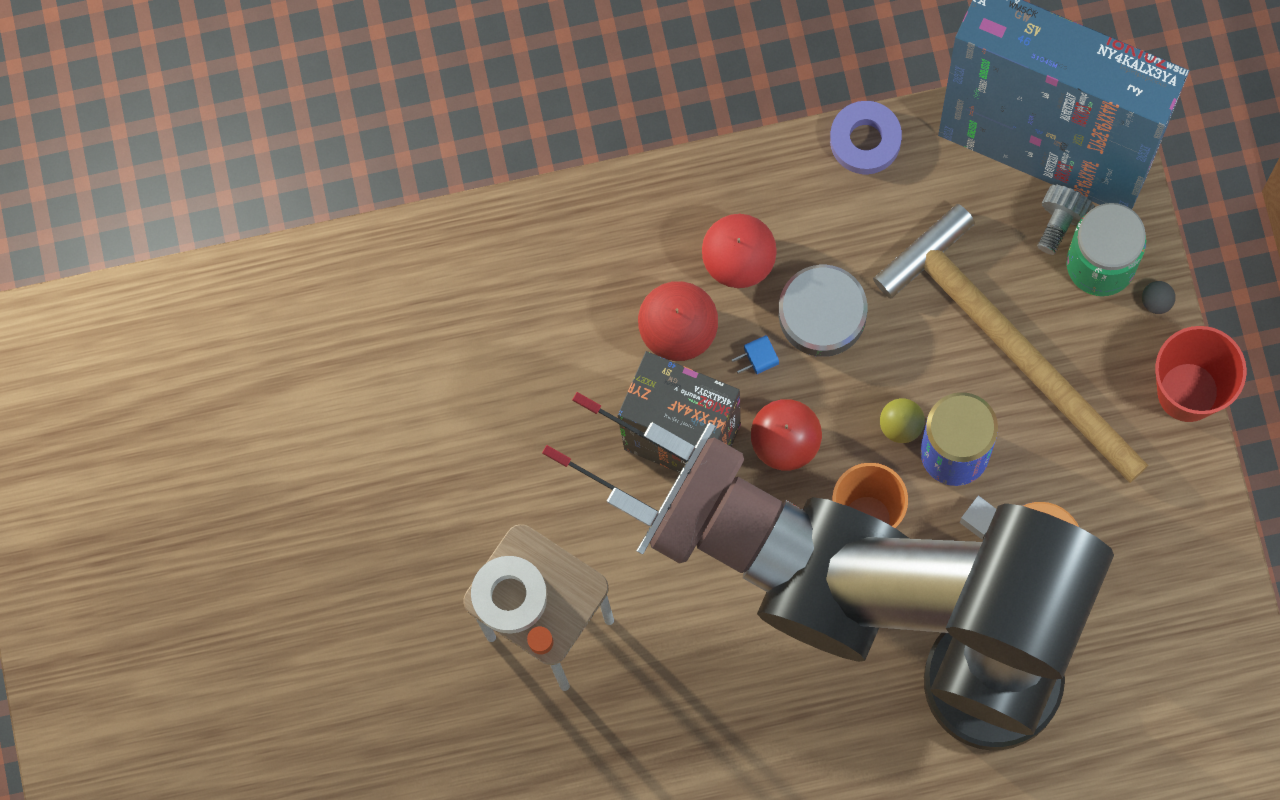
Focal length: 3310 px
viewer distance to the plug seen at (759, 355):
3.2 m
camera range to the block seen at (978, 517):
3.1 m
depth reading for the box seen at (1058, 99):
3.0 m
